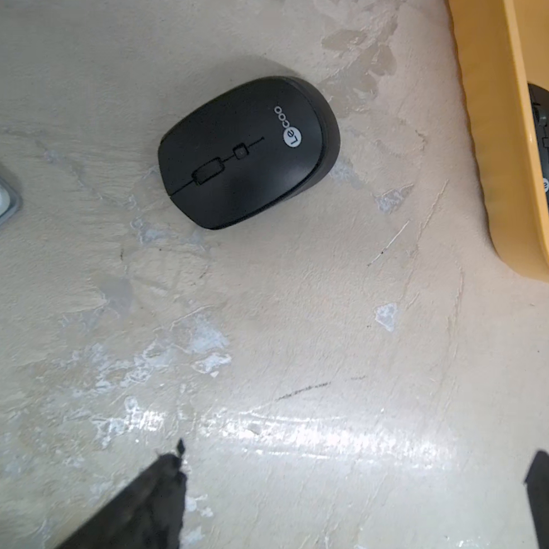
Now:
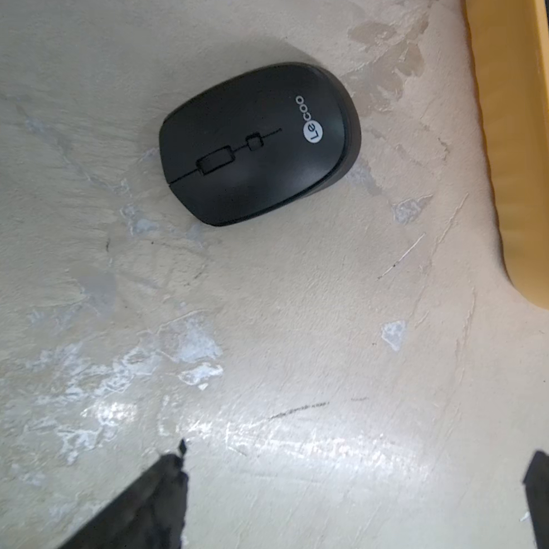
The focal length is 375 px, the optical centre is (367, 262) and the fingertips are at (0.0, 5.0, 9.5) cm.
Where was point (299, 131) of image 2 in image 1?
[280, 138]
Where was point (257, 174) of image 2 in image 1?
[246, 180]
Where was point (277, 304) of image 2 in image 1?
[275, 296]
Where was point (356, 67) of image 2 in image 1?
[332, 73]
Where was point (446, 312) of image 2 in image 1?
[436, 292]
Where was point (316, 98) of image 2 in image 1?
[293, 107]
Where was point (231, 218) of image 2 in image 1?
[226, 222]
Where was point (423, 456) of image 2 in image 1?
[423, 428]
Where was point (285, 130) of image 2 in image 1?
[267, 138]
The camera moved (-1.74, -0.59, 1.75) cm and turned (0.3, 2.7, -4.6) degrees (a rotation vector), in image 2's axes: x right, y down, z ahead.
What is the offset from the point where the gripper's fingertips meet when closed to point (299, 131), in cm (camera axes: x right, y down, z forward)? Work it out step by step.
In image 1: (280, 138)
Lens distortion: small
Corrected for the turn = (280, 138) rotated by (-0.3, -2.7, 4.6) degrees = (272, 131)
Disparity in x = 272 - 299 = -27 px
Pixels from centre = 272 - 367 = -95 px
Depth = (focal length * move right - pixels from centre * move ahead) / disparity = (375 * (-1.74) - (-95) * 1.75) / (-27) = (-652.5 - (-166.25)) / (-27) = -486.25 / (-27) = 18.0 cm
Right of the camera ≈ -3.2 cm
Down from the camera ≈ -5.9 cm
From the fingertips = (right, down, depth) - fingertips = (-3.2, -5.9, 18.0) - (0.0, 5.0, 9.5) = (-3.2, -10.9, 8.5) cm
Would the fingertips close on that exact spot? no
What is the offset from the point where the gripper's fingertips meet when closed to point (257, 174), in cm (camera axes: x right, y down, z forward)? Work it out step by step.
In image 1: (246, 180)
Lens distortion: small
Corrected for the turn = (246, 180) rotated by (-0.3, -2.7, 4.6) degrees = (233, 170)
Disparity in x = 233 - 257 = -24 px
Pixels from centre = 233 - 367 = -134 px
Depth = (focal length * move right - pixels from centre * move ahead) / disparity = (375 * (-1.74) - (-134) * 1.75) / (-24) = (-652.5 - (-234.5)) / (-24) = -418 / (-24) = 17.4 cm
Right of the camera ≈ -5.1 cm
Down from the camera ≈ -3.8 cm
From the fingertips = (right, down, depth) - fingertips = (-5.1, -3.8, 17.4) - (0.0, 5.0, 9.5) = (-5.1, -8.8, 7.9) cm
Would the fingertips close on that exact spot? no
